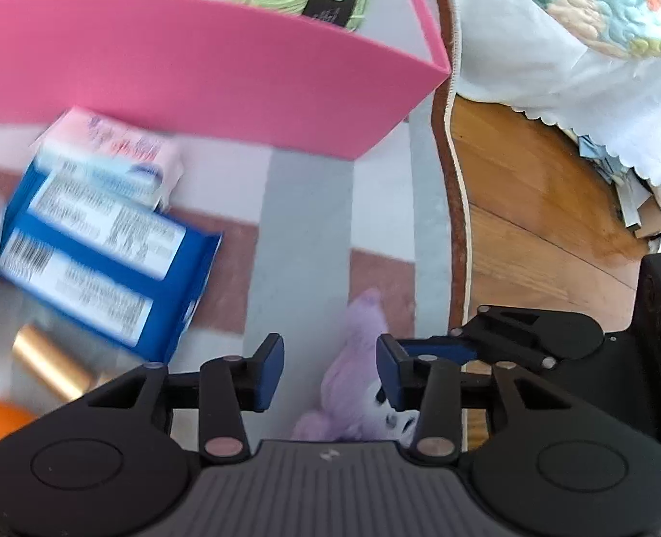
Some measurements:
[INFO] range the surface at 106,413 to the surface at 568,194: 573 mm
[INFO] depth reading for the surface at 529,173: 399 mm
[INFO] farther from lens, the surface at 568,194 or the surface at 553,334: the surface at 568,194
